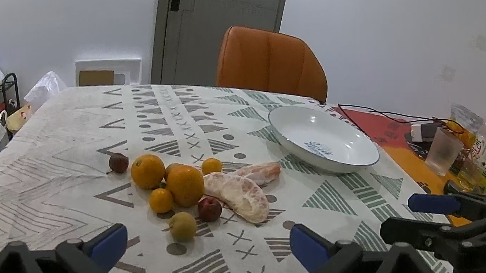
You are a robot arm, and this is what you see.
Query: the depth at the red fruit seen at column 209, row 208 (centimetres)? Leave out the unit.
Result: 25.7
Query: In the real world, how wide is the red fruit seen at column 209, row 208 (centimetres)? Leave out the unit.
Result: 2.4
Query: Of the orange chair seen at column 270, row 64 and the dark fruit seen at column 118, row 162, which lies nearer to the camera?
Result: dark fruit
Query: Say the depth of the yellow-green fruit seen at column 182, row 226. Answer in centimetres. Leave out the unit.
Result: 22.9
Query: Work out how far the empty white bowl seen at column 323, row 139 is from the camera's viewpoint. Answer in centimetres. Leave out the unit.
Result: 46.0
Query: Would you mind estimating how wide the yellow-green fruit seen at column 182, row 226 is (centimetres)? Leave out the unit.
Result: 2.5
